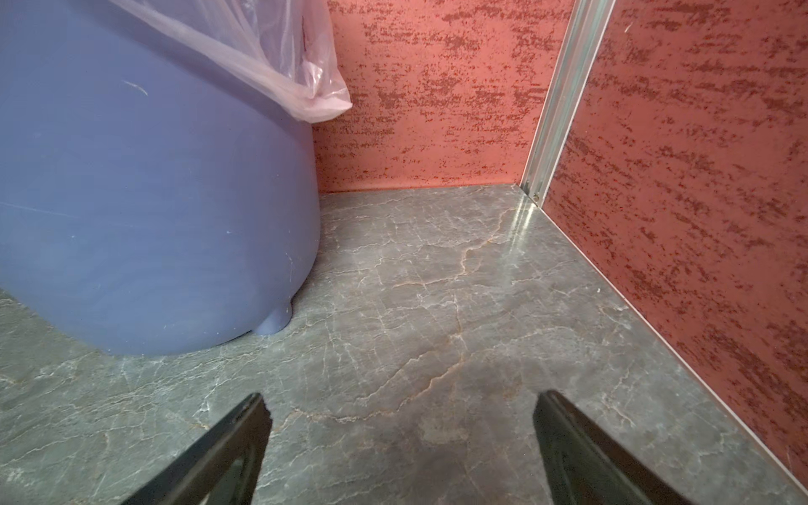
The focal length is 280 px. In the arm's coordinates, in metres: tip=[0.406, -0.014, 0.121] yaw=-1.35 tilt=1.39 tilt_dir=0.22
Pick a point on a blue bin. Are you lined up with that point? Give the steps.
Blue bin: pixel (152, 197)
Where the gripper would land if it went straight down: below the picture
Gap right in the picture ≈ -0.117 m
Gap up in the picture ≈ 0.072 m
Picture right, in the arm's axes = (cos(yaw), sin(yaw)) = (cos(-1.35), sin(-1.35)) = (0.219, -0.976)
Picture up, in the arm's axes = (-sin(yaw), cos(yaw)) = (0.976, 0.219)
Move = gap right × picture right + gap up × picture up = -0.117 × (0.219, -0.976) + 0.072 × (0.976, 0.219) = (0.045, 0.130) m
Target = tip + move = (0.406, -0.014) + (0.045, 0.130) = (0.451, 0.116) m
Length of the move = √(0.045² + 0.130²) = 0.138 m
Lined up (within 0.02 m)? 0.138 ≥ 0.02, so no
